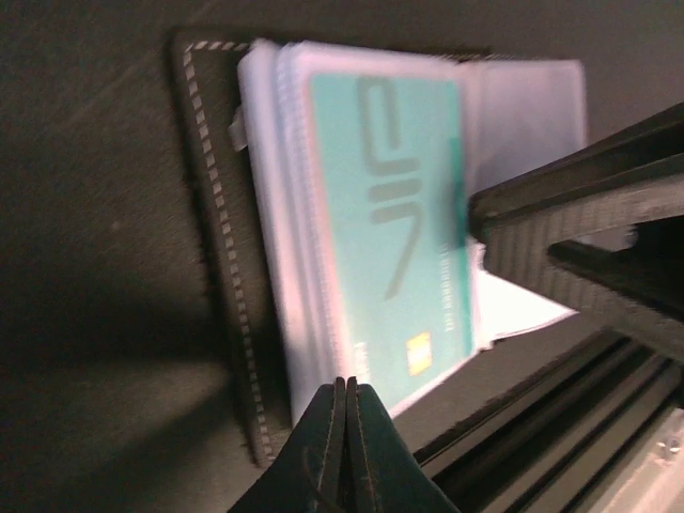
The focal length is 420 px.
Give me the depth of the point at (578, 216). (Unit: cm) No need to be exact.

10 centimetres

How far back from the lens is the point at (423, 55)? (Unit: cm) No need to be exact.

12 centimetres

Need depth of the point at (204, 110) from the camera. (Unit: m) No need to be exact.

0.09 metres

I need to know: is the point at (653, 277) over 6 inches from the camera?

Nope

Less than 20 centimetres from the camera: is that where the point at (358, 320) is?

Yep

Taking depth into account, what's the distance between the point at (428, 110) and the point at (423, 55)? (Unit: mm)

24 millimetres

